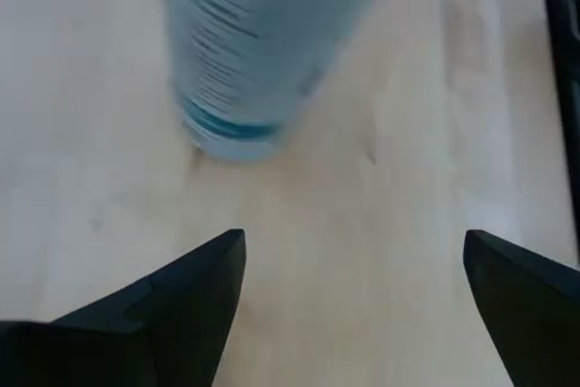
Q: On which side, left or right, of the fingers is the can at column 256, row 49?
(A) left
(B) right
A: (A)
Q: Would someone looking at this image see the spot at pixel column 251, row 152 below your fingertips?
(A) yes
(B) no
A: (B)
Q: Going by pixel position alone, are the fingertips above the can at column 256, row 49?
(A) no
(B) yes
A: (A)
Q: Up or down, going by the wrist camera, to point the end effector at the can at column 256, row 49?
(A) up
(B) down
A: (A)
